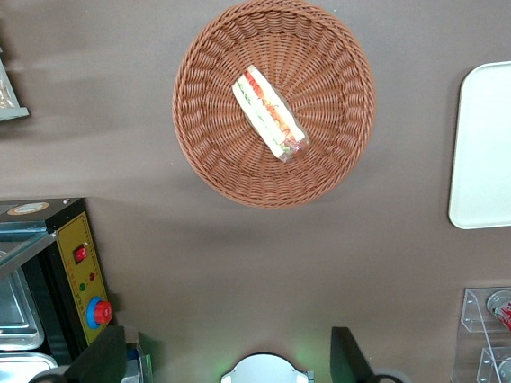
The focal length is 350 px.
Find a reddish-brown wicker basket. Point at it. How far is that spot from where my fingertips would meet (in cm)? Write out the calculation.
Where the fingertips would meet: pixel (231, 332), depth: about 16.3 cm
Reddish-brown wicker basket: pixel (305, 51), depth: about 50.7 cm
Ahead = object depth - fingertip depth = 50.7 - 16.3 = 34.4 cm
Right of the fingertips: about 8.3 cm
Down from the fingertips: about -29.9 cm
Distance = sqrt(ahead^2 + right^2 + down^2) = sqrt(34.4^2 + 8.3^2 + (-29.9)^2) = 46.3 cm
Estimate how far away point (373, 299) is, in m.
0.676
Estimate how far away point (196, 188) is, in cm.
60.9
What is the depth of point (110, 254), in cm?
66.7
